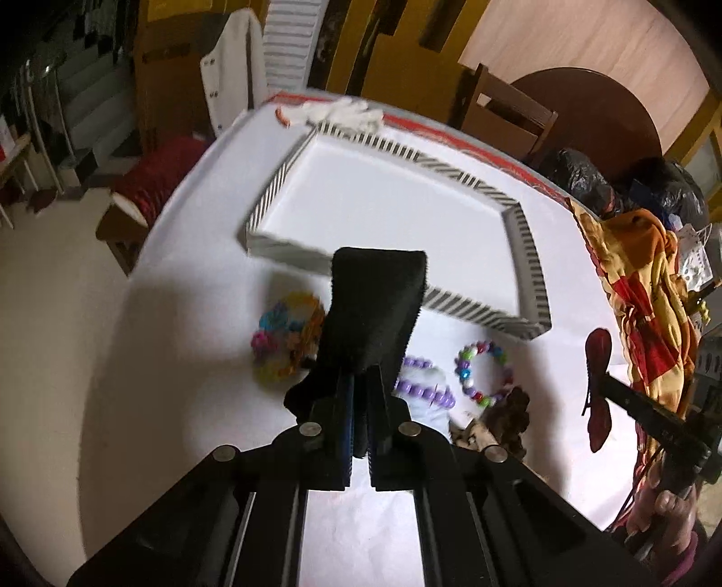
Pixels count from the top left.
Tell me the distance from the viewpoint to the black velvet pouch at pixel column 375, row 307. [m] Format: JSON
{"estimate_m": 0.128}

I'd like the distance from the camera to the striped tray at pixel column 526, row 244. [m] Format: JSON
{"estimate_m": 0.339}

Estimate the real-world distance between the striped tray at pixel column 526, row 244 and pixel column 297, row 115. [m] Format: JSON
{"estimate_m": 0.405}

